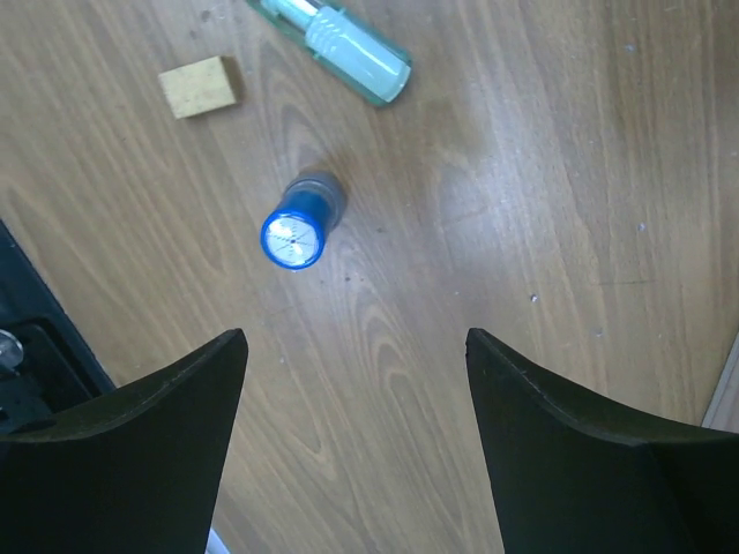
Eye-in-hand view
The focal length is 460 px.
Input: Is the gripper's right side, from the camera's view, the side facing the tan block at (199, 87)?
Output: no
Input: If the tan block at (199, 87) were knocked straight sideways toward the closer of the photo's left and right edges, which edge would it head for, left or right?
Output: left
